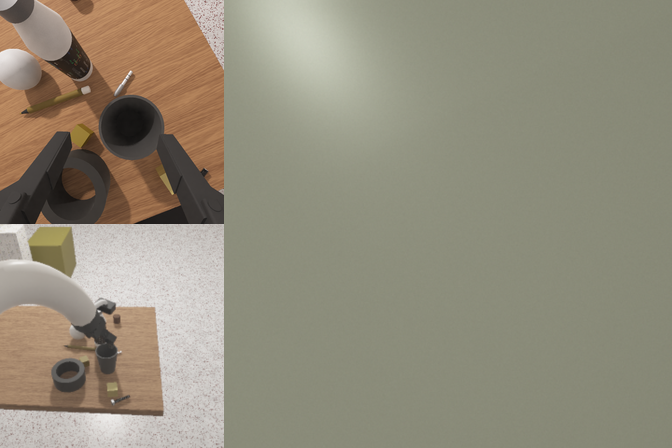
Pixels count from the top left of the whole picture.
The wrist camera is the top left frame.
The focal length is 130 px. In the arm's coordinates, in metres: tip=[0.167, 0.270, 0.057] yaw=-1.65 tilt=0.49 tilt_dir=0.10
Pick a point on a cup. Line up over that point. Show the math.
Cup: at (131, 127)
Where the gripper would land: (120, 127)
Error right in the picture ≈ 0.017 m
Error up in the picture ≈ 0.001 m
Picture right, in the arm's axes = (cos(yaw), sin(yaw)) = (cos(-1.65), sin(-1.65)) = (-0.079, -0.997)
Picture up, in the arm's axes = (-sin(yaw), cos(yaw)) = (0.997, -0.079)
Move = error right × picture right + error up × picture up = 0.017 × (-0.079, -0.997) + 0.001 × (0.997, -0.079) = (0.000, -0.017) m
Target = tip + move = (0.167, 0.270) + (0.000, -0.017) = (0.167, 0.253) m
Distance to move = √(0.000² + (-0.017)²) = 0.017 m
Lined up before the move (within 0.02 m)? 0.017 < 0.02, so yes
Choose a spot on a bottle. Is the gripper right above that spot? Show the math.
Bottle: at (47, 37)
Where the gripper would land: (120, 127)
Error right in the picture ≈ -0.066 m
Error up in the picture ≈ 0.095 m
Picture right, in the arm's axes = (cos(yaw), sin(yaw)) = (cos(-1.65), sin(-1.65)) = (-0.079, -0.997)
Picture up, in the arm's axes = (-sin(yaw), cos(yaw)) = (0.997, -0.079)
Move = error right × picture right + error up × picture up = -0.066 × (-0.079, -0.997) + 0.095 × (0.997, -0.079) = (0.100, 0.058) m
Target = tip + move = (0.167, 0.270) + (0.100, 0.058) = (0.267, 0.328) m
Distance to move = √(0.100² + 0.058²) = 0.116 m
Lined up (within 0.02 m)? 0.116 ≥ 0.02, so no
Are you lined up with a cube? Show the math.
Cube: at (81, 135)
Where the gripper would land: (120, 127)
Error right in the picture ≈ -0.063 m
Error up in the picture ≈ -0.011 m
Picture right, in the arm's axes = (cos(yaw), sin(yaw)) = (cos(-1.65), sin(-1.65)) = (-0.079, -0.997)
Picture up, in the arm's axes = (-sin(yaw), cos(yaw)) = (0.997, -0.079)
Move = error right × picture right + error up × picture up = -0.063 × (-0.079, -0.997) + (-0.011) × (0.997, -0.079) = (-0.006, 0.064) m
Target = tip + move = (0.167, 0.270) + (-0.006, 0.064) = (0.161, 0.334) m
Distance to move = √((-0.006)² + 0.064²) = 0.064 m
Lined up (within 0.02 m)? 0.064 ≥ 0.02, so no
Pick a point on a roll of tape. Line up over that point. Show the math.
Roll of tape: at (72, 206)
Where the gripper would land: (120, 127)
Error right in the picture ≈ -0.078 m
Error up in the picture ≈ -0.133 m
Picture right, in the arm's axes = (cos(yaw), sin(yaw)) = (cos(-1.65), sin(-1.65)) = (-0.079, -0.997)
Picture up, in the arm's axes = (-sin(yaw), cos(yaw)) = (0.997, -0.079)
Move = error right × picture right + error up × picture up = -0.078 × (-0.079, -0.997) + (-0.133) × (0.997, -0.079) = (-0.126, 0.088) m
Target = tip + move = (0.167, 0.270) + (-0.126, 0.088) = (0.041, 0.358) m
Distance to move = √((-0.126)² + 0.088²) = 0.154 m
Lined up before the move (within 0.02 m)? 0.154 ≥ 0.02, so no
